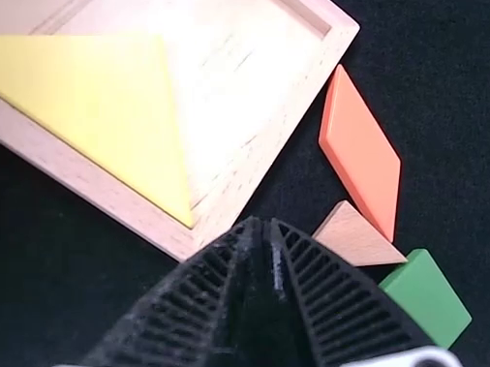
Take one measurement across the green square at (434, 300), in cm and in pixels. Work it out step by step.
Actual size ≈ 3.6 cm
Endpoints: (400, 265), (464, 330)
Size in pixels = sqrt((464 - 400)^2 + (330 - 265)^2) = 91 px
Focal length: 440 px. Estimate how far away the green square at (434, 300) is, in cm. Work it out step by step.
Distance from the camera = focal length * actual size / size in pixels = 440 * 3.6 / 91 = 17.4 cm
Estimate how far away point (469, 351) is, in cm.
18.3
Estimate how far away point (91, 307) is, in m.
0.14
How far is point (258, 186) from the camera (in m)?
0.17
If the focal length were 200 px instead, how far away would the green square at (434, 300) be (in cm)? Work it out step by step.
Distance from the camera = focal length * actual size / size in pixels = 200 * 3.6 / 91 = 7.9 cm
